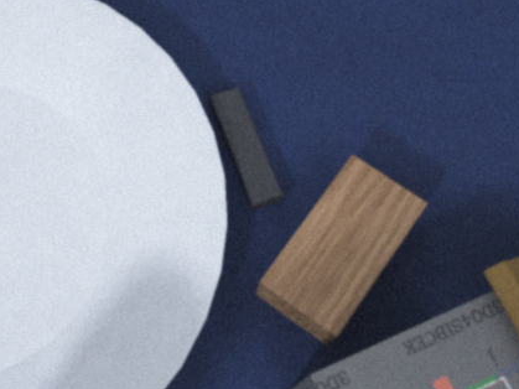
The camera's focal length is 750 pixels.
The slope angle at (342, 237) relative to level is 0 degrees.
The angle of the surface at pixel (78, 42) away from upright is 70 degrees.
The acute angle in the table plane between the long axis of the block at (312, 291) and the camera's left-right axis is 55 degrees.
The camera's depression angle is 70 degrees.
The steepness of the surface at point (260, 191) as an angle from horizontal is 0 degrees.
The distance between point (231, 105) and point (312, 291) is 10.1 centimeters.
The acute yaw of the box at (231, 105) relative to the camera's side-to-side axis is 69 degrees.
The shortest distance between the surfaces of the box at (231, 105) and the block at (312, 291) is 1.6 centimeters.
